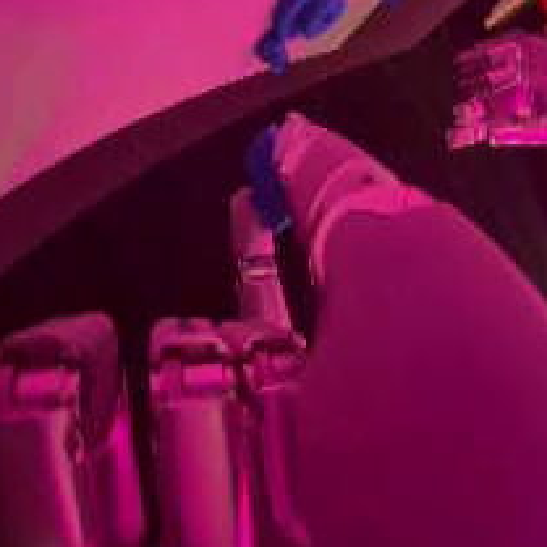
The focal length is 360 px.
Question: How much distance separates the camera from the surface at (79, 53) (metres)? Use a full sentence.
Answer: Relative to the camera, the surface at (79, 53) sits at a depth of 0.122m.

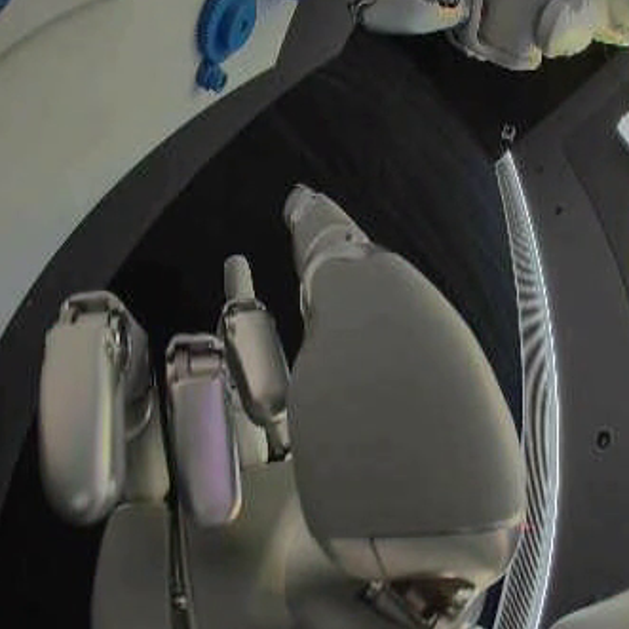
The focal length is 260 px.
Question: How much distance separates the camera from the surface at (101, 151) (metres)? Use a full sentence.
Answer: Relative to the camera, the surface at (101, 151) sits at a depth of 0.114m.

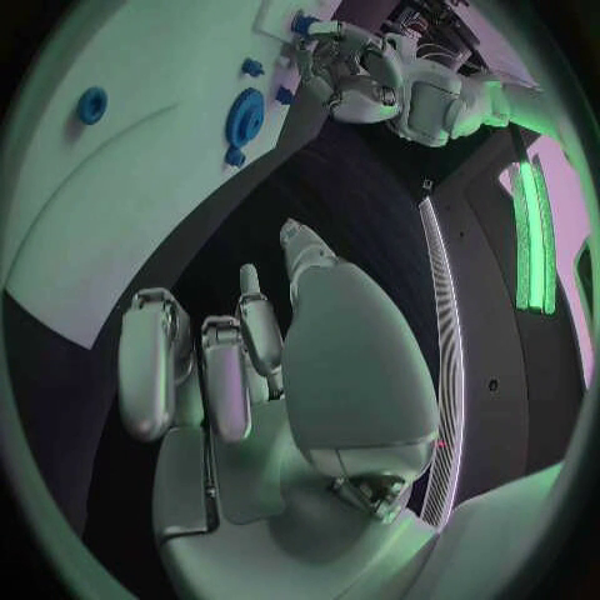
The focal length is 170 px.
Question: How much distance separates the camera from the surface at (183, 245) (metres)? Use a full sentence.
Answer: Relative to the camera, the surface at (183, 245) sits at a depth of 0.206m.

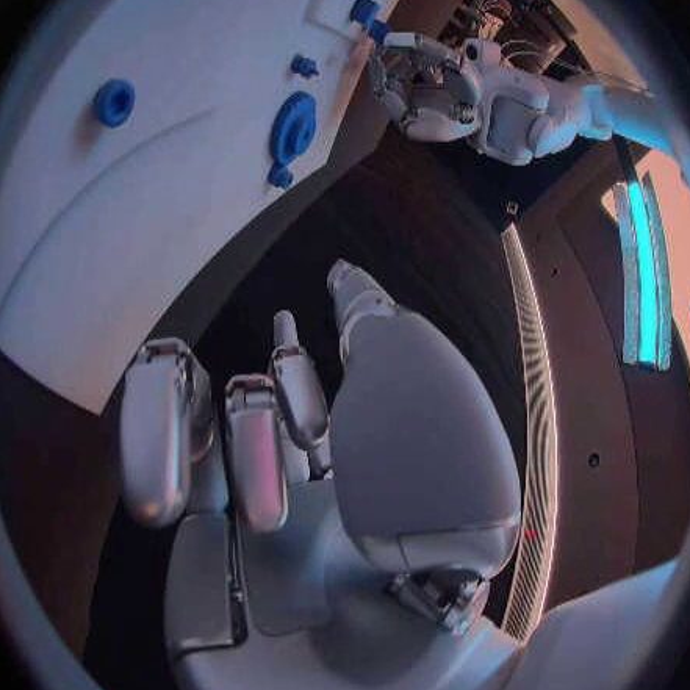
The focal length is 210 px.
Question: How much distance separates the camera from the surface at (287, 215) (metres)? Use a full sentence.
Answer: Relative to the camera, the surface at (287, 215) sits at a depth of 0.310m.

